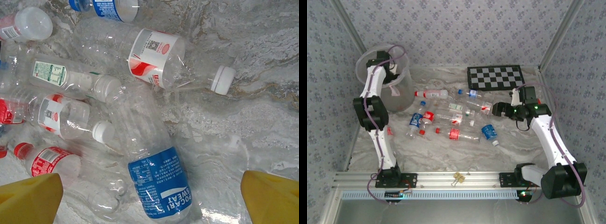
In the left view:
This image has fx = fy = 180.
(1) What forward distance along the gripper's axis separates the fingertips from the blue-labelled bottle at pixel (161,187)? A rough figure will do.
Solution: The blue-labelled bottle at pixel (161,187) lies ahead of the gripper tips, along the gripper axis, by 8 centimetres.
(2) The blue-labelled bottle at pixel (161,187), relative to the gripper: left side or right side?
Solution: The blue-labelled bottle at pixel (161,187) lies to the gripper's right.
